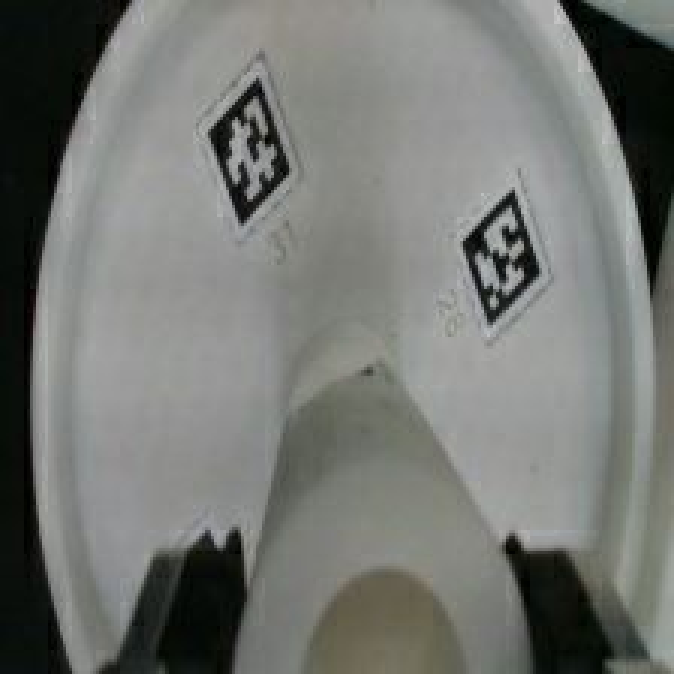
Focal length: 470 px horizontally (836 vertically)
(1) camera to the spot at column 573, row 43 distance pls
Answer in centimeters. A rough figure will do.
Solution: 15 centimeters
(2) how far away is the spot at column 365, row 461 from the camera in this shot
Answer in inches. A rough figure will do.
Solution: 3 inches
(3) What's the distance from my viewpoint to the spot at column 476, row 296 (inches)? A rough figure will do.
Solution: 6 inches
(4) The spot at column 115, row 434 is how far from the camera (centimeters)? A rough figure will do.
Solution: 16 centimeters
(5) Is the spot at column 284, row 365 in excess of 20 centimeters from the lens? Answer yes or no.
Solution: no
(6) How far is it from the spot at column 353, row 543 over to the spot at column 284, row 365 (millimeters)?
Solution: 99 millimeters
